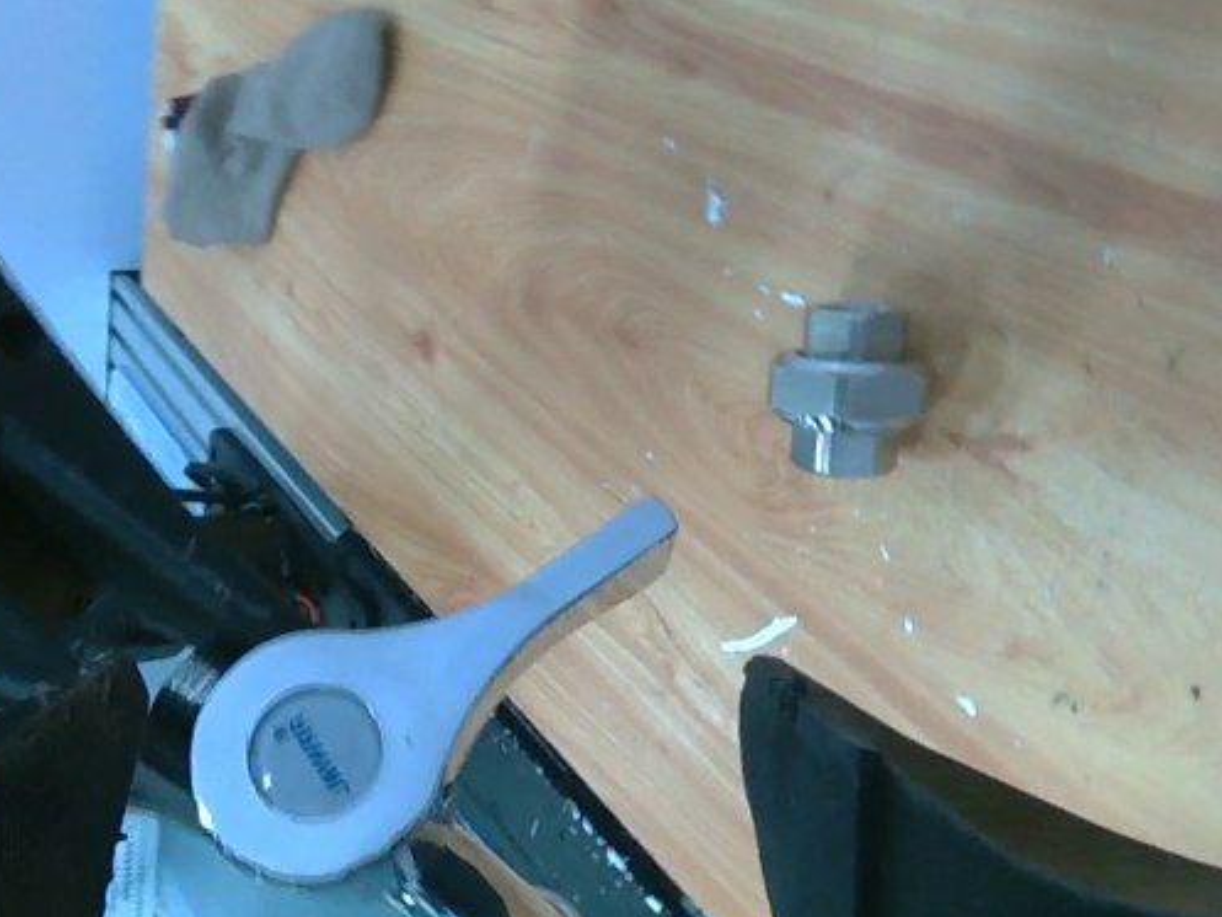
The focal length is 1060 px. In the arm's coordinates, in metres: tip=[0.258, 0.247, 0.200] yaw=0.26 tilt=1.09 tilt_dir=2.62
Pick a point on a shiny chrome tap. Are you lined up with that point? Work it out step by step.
Shiny chrome tap: at (340, 719)
Going straight down, the gripper lands at: (1075, 535)
Offset right in the picture ≈ 0.016 m, ignoring height (the point only appears left of the landing spot because of the viewpoint)
Offset up in the picture ≈ 0.004 m
Picture right, in the arm's axes = (cos(yaw), sin(yaw)) = (cos(0.26), sin(0.26)) = (0.966, 0.257)
Picture up, in the arm's axes = (-sin(yaw), cos(yaw)) = (-0.257, 0.966)
Move = offset right * picture right + offset up * picture up = 0.016 * (0.966, 0.257) + 0.004 * (-0.257, 0.966) = (0.014, 0.008) m
Goal = tip + move = (0.258, 0.247) + (0.014, 0.008) = (0.272, 0.255) m
Length of the move = sqrt(0.014^2 + 0.008^2) = 0.016 m
Lined up (within 0.02 m)? 0.016 < 0.02, so yes
